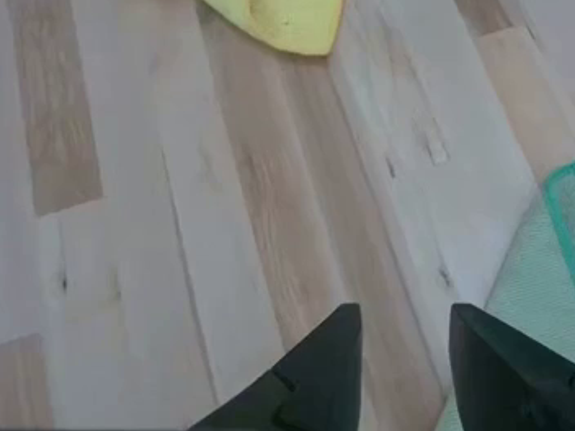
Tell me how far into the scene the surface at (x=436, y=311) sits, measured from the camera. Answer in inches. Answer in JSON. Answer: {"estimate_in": 11.6}
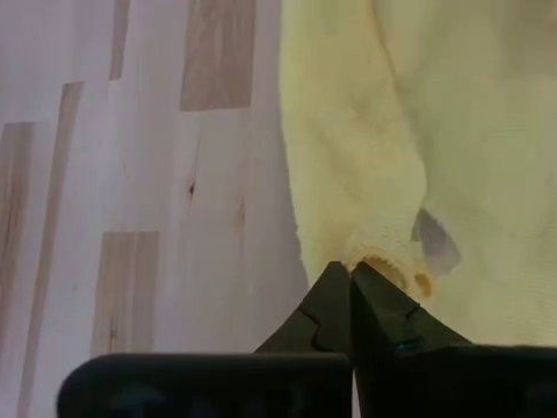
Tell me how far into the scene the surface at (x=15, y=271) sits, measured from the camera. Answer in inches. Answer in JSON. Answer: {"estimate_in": 9.6}
